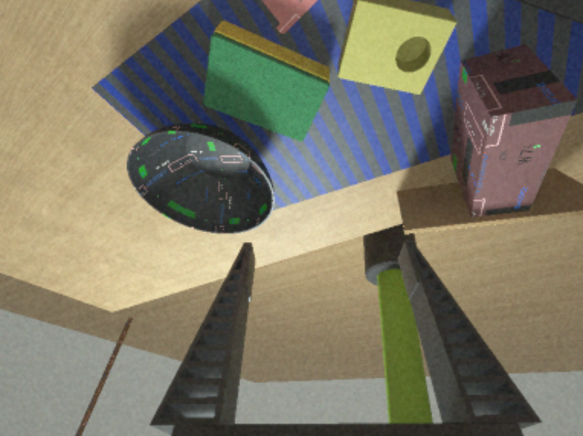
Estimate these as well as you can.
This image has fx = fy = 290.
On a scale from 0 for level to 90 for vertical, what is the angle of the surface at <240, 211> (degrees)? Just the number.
60
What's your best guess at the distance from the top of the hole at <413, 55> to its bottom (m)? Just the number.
0.02
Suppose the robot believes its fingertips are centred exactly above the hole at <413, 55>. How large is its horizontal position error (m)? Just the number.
0.06
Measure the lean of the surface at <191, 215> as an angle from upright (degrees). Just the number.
20
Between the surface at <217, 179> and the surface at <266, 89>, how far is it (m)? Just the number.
0.15
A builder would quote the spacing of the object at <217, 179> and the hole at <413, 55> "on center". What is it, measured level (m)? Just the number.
0.21
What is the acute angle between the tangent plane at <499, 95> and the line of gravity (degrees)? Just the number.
0
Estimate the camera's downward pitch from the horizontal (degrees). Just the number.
38
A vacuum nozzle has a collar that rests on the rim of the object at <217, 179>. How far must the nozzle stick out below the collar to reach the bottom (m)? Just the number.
0.06
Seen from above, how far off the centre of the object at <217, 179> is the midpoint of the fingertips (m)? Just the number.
0.15
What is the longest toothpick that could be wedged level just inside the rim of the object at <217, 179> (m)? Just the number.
0.14
